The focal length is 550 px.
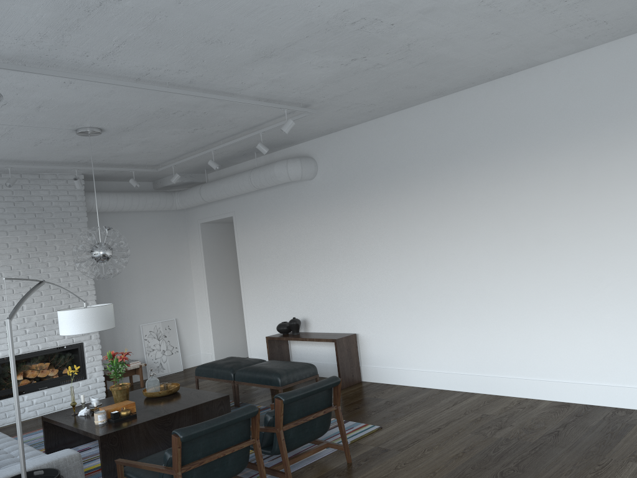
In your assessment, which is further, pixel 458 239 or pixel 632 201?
pixel 458 239

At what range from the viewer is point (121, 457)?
15.2 ft

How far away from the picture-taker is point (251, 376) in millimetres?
6249

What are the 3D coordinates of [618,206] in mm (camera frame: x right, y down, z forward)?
(2638, -288, 4858)

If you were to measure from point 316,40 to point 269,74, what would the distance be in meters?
0.74

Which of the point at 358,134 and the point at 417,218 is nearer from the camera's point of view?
the point at 417,218

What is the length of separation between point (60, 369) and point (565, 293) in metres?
6.36

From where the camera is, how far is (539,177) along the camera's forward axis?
17.5 feet

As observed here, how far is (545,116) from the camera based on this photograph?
5252mm

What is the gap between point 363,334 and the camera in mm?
7018

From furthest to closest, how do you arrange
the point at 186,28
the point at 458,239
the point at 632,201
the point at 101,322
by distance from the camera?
the point at 458,239 → the point at 632,201 → the point at 101,322 → the point at 186,28

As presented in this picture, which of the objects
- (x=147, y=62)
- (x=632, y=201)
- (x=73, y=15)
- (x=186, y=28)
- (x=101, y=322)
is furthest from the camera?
(x=632, y=201)

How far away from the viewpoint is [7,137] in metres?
5.62

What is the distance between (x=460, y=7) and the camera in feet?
12.3

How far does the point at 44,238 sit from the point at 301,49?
200 inches

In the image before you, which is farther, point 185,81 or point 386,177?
point 386,177

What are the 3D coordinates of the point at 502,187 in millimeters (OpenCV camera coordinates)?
(1869, -526, 5590)

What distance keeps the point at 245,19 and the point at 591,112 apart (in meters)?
3.26

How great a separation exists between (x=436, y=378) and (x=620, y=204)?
2.71 meters

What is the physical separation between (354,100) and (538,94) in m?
1.79

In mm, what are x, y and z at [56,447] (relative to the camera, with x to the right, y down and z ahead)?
(-2622, 2081, 5517)

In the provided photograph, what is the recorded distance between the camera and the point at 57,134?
570 cm

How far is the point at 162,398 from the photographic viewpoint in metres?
5.64
